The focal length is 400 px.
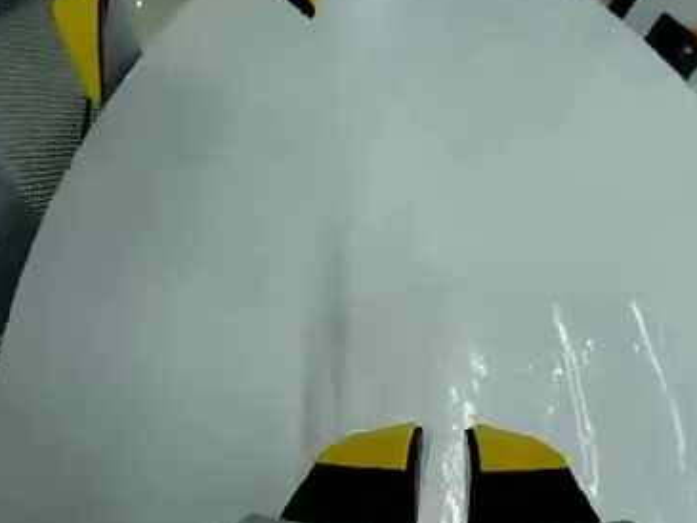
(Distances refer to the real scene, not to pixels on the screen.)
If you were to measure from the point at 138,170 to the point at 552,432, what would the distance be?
25.7cm

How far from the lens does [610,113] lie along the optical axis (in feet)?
1.355

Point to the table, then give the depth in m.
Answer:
(266, 105), 0.252 m

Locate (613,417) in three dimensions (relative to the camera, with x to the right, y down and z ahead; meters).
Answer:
(0.144, 0.093, 0.180)

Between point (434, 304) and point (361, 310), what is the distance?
38 mm

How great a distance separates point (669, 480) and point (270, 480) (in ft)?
0.732

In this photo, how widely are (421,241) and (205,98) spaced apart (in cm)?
17.0

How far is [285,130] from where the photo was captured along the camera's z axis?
0.243 meters

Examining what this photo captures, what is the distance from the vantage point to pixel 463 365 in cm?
18.3

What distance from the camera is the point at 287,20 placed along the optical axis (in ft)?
1.076

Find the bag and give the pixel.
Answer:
(600,373)

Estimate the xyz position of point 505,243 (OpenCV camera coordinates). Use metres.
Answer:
(0.096, -0.011, 0.235)

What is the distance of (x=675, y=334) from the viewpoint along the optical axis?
0.740 ft

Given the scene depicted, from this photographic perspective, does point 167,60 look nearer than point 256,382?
No

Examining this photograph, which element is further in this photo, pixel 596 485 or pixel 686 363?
pixel 686 363

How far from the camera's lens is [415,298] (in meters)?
0.199

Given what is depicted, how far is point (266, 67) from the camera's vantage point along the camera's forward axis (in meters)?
0.277

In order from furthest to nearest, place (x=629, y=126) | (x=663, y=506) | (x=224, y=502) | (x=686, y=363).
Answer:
1. (x=629, y=126)
2. (x=686, y=363)
3. (x=663, y=506)
4. (x=224, y=502)

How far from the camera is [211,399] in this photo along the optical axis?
0.149 metres
